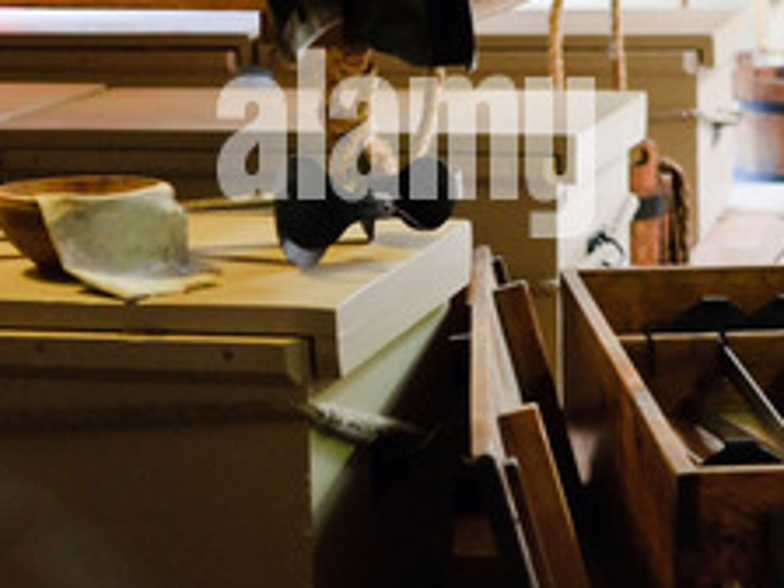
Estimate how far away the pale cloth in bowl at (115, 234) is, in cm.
258.8
